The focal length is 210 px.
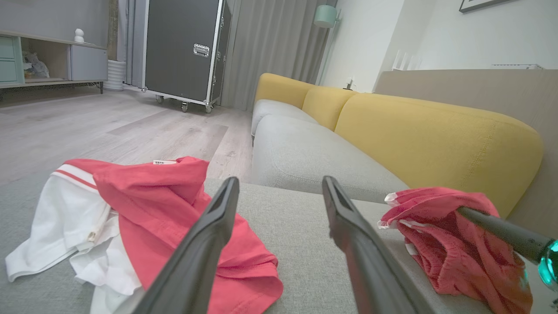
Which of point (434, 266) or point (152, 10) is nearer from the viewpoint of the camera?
point (434, 266)

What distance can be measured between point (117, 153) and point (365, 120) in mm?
1455

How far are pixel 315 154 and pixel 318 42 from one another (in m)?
3.192

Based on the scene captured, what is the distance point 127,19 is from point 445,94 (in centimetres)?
377.5

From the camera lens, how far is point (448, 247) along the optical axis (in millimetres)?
255

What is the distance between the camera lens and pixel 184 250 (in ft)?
0.220

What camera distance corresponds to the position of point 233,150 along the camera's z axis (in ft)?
5.408

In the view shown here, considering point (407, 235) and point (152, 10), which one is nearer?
point (407, 235)

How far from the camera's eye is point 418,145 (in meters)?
0.863

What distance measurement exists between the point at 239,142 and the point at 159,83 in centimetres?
123.9

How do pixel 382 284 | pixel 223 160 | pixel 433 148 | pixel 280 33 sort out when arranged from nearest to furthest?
1. pixel 382 284
2. pixel 433 148
3. pixel 223 160
4. pixel 280 33

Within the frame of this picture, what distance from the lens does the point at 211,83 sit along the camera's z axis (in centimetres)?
239.3

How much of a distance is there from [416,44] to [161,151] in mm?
2115

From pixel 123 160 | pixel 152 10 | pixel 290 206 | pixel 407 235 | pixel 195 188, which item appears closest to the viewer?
pixel 195 188

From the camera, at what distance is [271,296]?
19.7 centimetres

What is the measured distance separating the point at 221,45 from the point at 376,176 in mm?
2506

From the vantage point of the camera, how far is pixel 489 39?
117.7 centimetres

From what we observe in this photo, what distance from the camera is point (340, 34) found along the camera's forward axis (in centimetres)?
279.1

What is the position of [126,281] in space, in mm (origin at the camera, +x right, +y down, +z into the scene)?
(-127, 96, 172)

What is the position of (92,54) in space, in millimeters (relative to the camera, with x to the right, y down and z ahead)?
(-1818, -1094, 1983)

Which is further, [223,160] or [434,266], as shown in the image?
[223,160]

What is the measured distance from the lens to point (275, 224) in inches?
12.46

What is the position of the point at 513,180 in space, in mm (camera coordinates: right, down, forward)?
(782, 47, 673)
